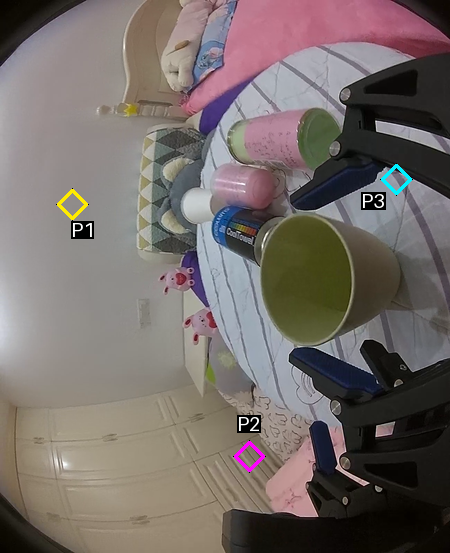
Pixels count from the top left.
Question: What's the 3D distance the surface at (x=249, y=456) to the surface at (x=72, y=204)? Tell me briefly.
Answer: Best guess: 208.4 cm.

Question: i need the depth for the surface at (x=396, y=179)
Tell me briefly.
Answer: Depth: 12.5 cm.

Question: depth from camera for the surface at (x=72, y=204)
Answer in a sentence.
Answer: I'd say 82.5 cm.

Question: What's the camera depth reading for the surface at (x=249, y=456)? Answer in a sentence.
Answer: It's roughly 125.6 cm from the lens.

